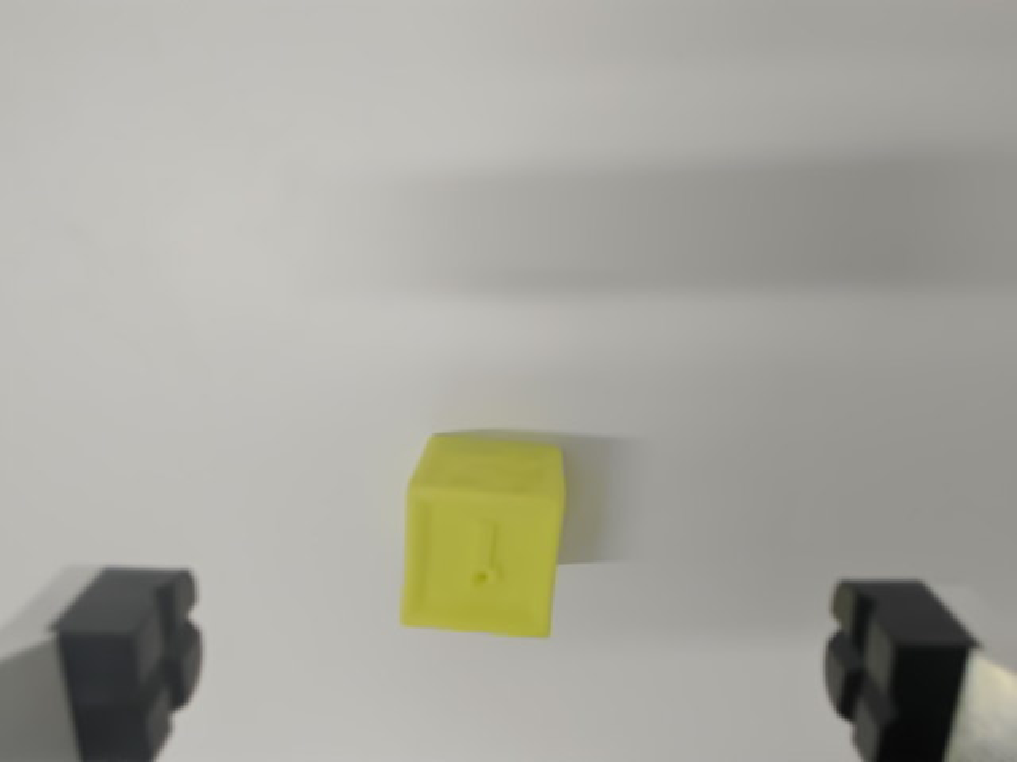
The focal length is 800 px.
How long is the yellow cube please, in cm? Answer in a sentence. -> Along its longest axis, the yellow cube measures 7.6 cm.
